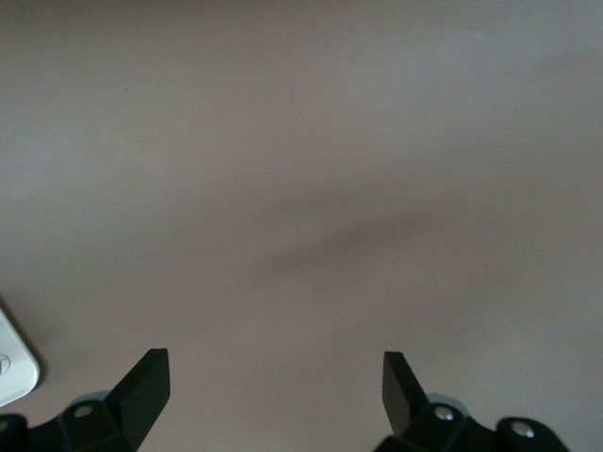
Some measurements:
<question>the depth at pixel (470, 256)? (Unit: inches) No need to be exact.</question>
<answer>Approx. 24 inches.</answer>
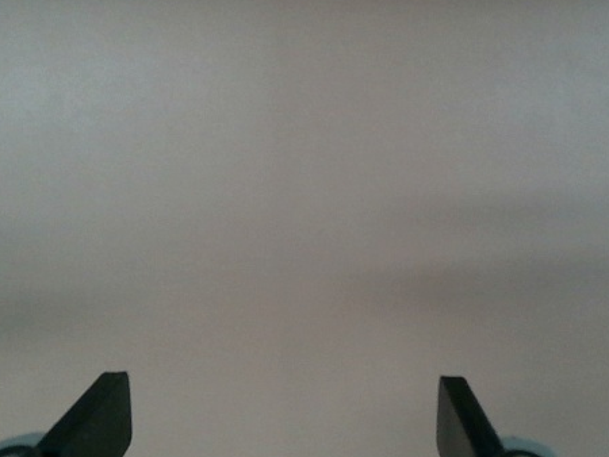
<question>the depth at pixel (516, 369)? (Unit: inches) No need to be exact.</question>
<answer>Approx. 23 inches.</answer>
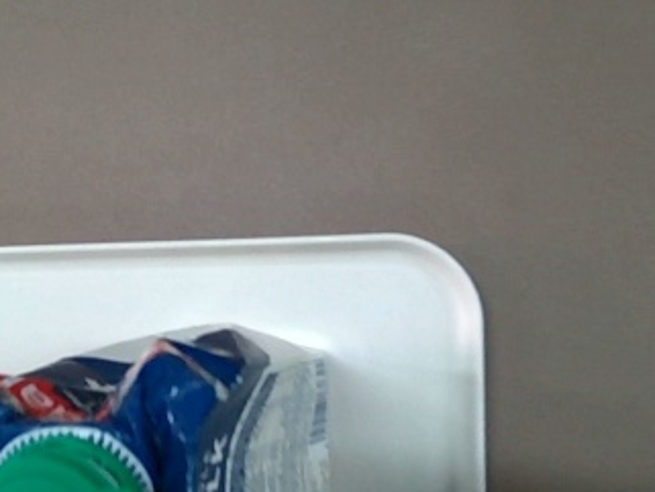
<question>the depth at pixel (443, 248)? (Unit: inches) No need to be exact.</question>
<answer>Approx. 13 inches.</answer>
